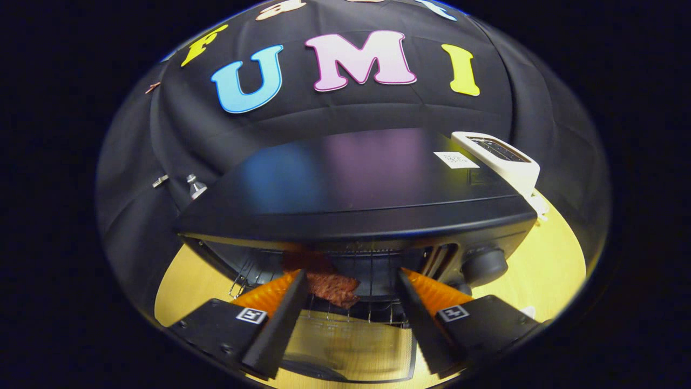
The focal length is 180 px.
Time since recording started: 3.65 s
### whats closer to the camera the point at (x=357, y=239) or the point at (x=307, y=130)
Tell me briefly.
The point at (x=357, y=239) is nearer.

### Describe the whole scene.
A wide, rounded view shows a black toaster oven on a yellowish tabletop, with a two-fingered gripper reaching toward its open front. A reddish-brown lumpy item is near the wire rack, between the gripper's fingers. Behind the oven, colorful letters including U, M and I are on a black cloth backdrop.

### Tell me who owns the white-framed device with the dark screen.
I can't tell who owns it from the photo.

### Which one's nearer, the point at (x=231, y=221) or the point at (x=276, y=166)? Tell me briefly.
The point at (x=231, y=221) is in front.

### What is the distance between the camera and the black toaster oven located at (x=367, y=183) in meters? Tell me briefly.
About 0.121 metres from the camera.

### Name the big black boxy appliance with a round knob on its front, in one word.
Oven

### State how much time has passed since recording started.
3.65 seconds

